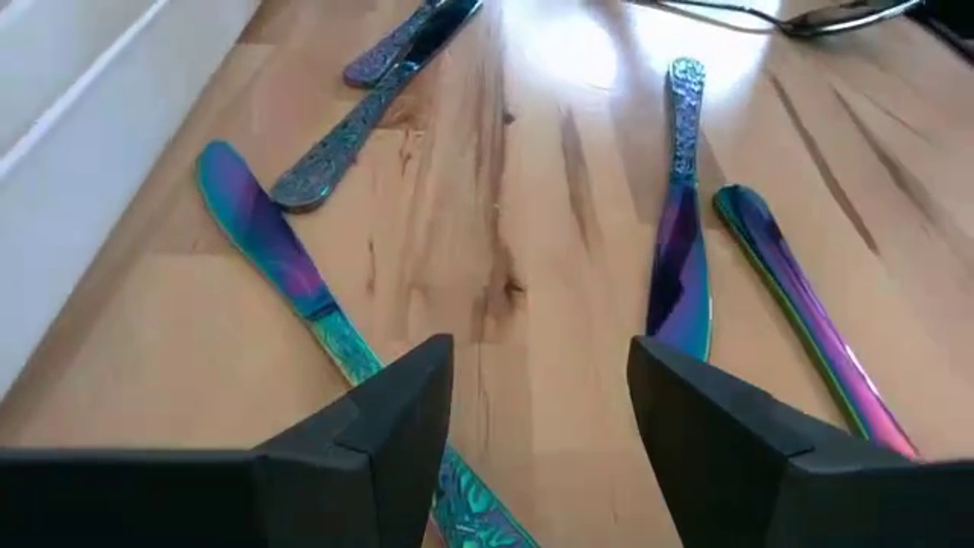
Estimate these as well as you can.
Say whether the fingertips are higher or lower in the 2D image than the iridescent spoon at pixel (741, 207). lower
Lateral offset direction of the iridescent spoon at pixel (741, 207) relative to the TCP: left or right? right
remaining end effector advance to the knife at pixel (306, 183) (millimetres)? 96 mm
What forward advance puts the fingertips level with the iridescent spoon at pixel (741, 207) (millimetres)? 93 mm
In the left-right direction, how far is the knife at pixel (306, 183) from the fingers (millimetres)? left: 83 mm
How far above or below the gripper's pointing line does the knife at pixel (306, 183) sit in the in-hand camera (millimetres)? up: 25 mm
